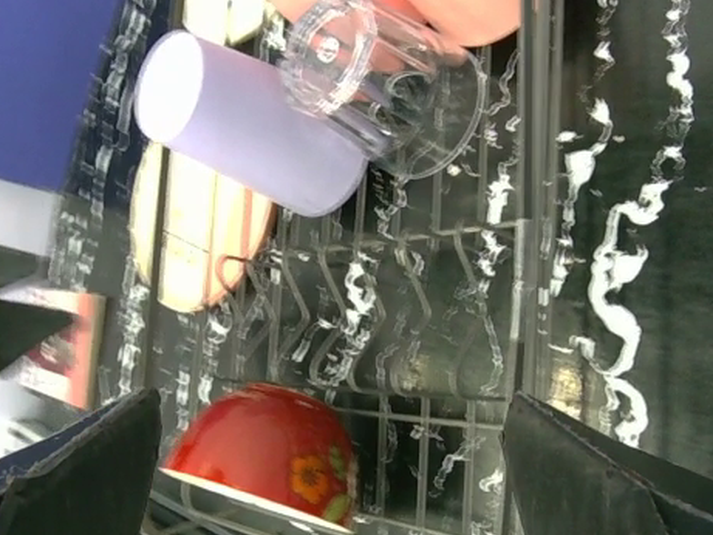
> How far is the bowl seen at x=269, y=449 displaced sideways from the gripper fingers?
Left: 1.2 in.
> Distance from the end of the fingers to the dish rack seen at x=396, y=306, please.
10.1 in.
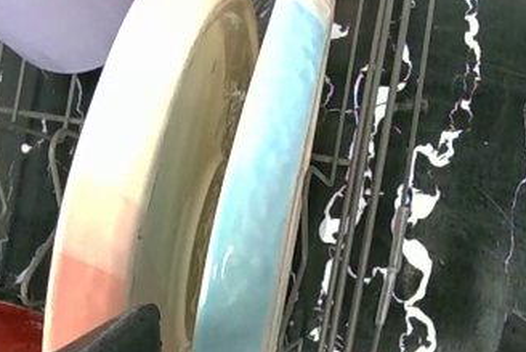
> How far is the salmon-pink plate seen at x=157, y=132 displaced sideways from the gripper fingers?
Left: 1.5 in.
